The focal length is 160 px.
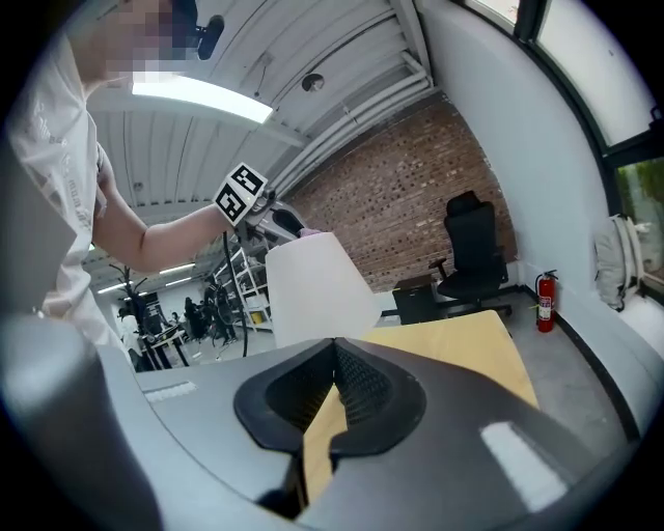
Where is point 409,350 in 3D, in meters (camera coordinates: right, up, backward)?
(0.208, -0.253, -0.384)

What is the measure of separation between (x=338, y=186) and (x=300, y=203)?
810 mm

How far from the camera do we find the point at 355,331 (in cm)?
20.2

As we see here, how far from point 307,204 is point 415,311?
222.9 centimetres

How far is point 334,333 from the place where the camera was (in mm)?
196

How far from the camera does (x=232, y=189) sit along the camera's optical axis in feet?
0.700

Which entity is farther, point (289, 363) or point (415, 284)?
point (415, 284)

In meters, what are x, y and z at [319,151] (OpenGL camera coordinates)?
(-0.224, 1.486, -1.886)

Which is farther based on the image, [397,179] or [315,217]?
[315,217]

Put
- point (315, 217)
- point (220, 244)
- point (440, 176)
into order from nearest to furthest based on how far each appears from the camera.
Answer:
point (440, 176) → point (315, 217) → point (220, 244)

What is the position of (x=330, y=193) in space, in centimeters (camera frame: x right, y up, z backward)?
(-7.5, 101.5, -225.8)

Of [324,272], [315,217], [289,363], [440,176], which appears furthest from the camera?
[315,217]

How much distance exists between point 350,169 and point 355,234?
3.052 ft

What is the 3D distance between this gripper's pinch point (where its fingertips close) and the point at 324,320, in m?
0.098

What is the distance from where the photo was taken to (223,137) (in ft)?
4.464

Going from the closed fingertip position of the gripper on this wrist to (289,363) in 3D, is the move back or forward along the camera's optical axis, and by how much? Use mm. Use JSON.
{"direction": "back", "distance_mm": 33}

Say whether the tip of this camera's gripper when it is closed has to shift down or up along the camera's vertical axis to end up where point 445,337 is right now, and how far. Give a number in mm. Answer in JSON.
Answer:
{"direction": "down", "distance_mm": 162}

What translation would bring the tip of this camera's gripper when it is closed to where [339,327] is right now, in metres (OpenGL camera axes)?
(0.013, -0.036, -0.093)

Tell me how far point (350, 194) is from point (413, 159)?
938mm

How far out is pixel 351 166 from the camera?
1.992 m

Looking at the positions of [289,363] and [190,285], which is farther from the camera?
[190,285]

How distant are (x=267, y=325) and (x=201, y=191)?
285.8 cm

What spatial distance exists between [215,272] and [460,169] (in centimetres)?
639.2

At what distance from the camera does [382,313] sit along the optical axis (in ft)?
7.113

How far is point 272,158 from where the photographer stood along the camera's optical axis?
214.0 cm

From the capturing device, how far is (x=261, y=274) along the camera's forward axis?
3.487 metres

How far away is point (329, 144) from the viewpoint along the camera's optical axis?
178.8 cm
